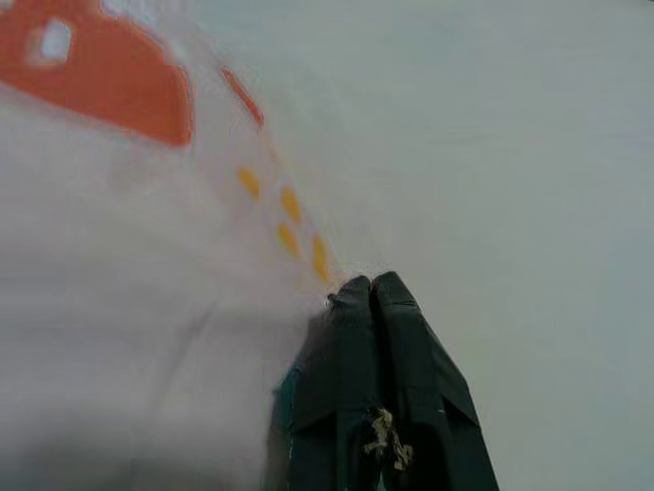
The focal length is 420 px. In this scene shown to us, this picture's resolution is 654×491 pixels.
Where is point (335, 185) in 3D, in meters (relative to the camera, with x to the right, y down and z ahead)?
(0.008, -0.040, 0.320)

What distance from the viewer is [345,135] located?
36.5 centimetres

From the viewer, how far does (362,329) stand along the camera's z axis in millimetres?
76

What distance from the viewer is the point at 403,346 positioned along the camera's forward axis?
0.072 meters

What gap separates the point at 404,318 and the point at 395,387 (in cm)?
1.4

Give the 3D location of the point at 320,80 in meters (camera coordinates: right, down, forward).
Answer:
(-0.006, -0.162, 0.427)

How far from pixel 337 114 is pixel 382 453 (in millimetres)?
356

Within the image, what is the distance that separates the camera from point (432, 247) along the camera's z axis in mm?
286

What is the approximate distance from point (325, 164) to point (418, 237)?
0.326 feet

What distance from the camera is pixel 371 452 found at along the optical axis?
63 millimetres

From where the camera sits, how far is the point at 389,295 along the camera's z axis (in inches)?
3.53

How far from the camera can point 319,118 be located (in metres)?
0.380

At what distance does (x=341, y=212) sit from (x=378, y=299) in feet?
0.705

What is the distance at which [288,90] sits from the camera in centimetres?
40.8

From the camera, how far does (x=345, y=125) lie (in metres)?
0.376

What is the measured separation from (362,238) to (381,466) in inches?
8.84

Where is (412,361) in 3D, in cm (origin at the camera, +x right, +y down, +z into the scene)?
(1.5, 2.1, 7.0)
